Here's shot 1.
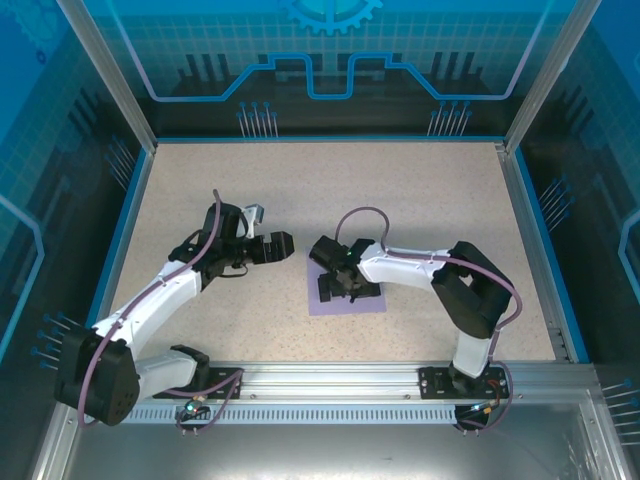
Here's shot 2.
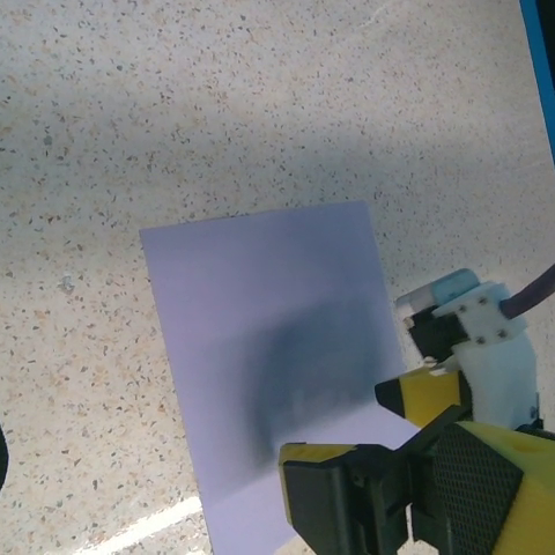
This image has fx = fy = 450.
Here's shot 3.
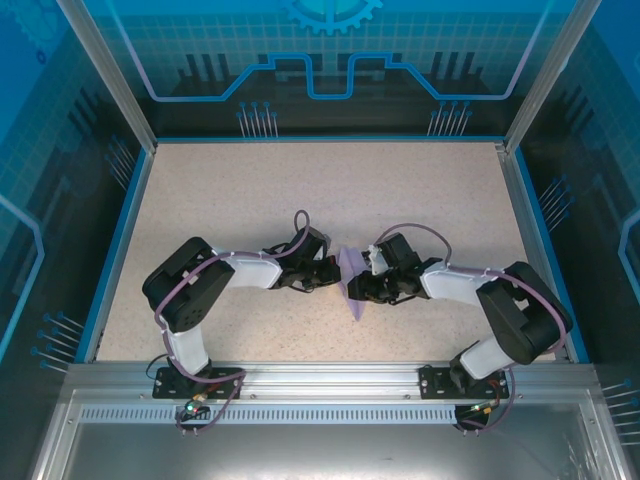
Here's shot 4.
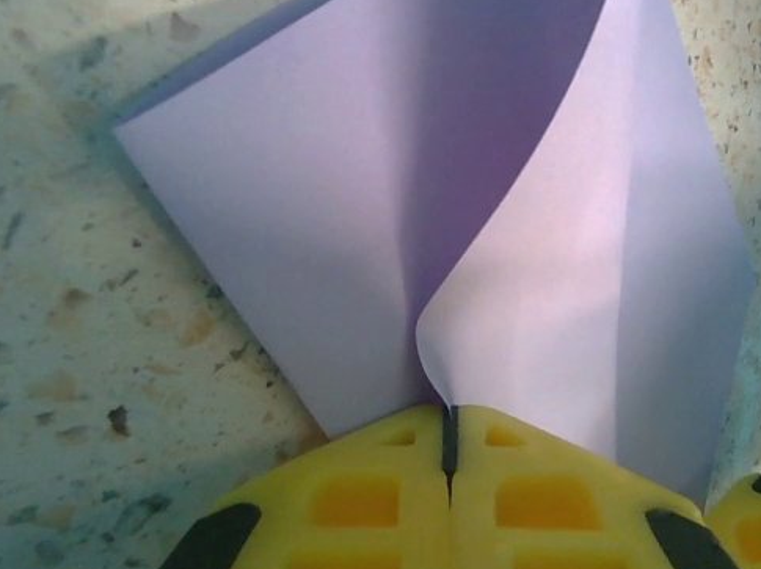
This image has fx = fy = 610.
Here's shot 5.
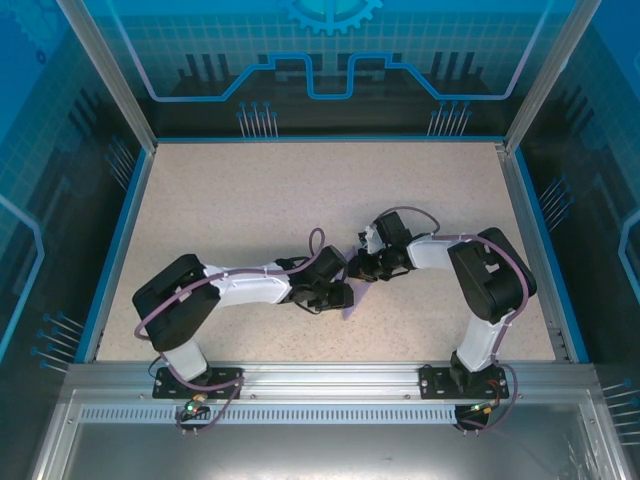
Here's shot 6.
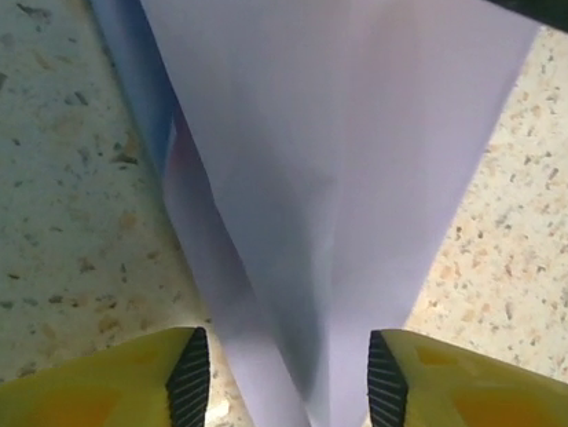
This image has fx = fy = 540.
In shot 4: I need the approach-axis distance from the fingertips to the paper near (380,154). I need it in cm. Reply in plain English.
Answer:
The approach depth from the fingertips to the paper near (380,154) is about 0.7 centimetres.
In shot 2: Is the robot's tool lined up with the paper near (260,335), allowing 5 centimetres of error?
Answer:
no
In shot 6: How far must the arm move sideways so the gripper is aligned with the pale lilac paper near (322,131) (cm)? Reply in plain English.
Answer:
For the fingers to line up with the pale lilac paper near (322,131), the hand should shift 0.6 centimetres right.
